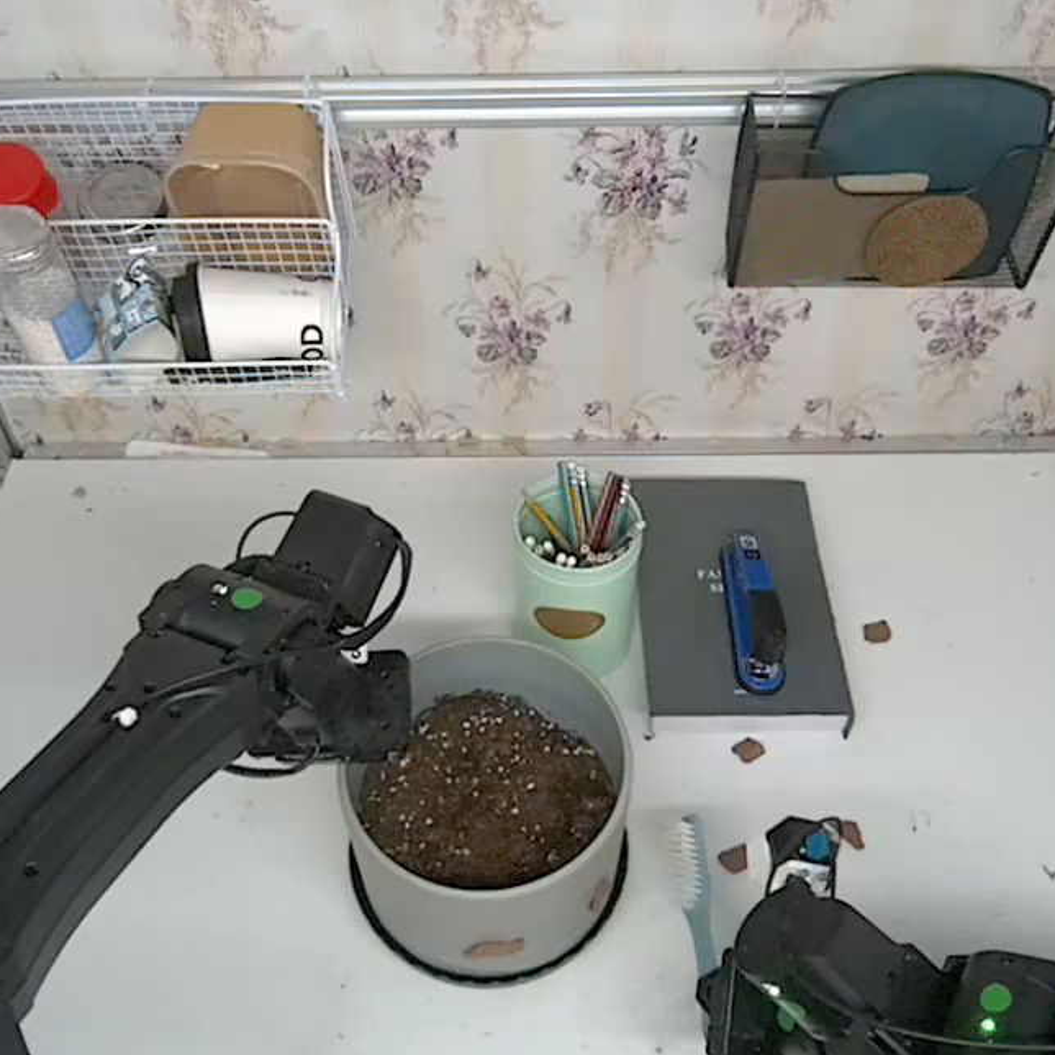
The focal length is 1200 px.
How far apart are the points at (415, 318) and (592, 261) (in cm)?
17.9
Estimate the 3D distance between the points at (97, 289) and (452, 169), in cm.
31.8
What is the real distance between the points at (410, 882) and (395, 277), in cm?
59.2
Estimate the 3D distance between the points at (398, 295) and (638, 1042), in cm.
68.7
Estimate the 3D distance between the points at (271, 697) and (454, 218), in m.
0.626
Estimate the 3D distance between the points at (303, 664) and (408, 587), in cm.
12.5
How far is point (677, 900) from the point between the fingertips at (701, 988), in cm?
6.2
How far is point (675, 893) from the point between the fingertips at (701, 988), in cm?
6.6
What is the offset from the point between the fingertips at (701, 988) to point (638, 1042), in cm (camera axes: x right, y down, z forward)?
-3.9, 5.5, 4.5
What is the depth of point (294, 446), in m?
1.266
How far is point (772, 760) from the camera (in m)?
1.009
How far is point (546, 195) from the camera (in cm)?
107.0
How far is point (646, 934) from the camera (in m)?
0.898
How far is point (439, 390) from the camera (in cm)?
122.4
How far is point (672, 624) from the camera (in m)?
1.040
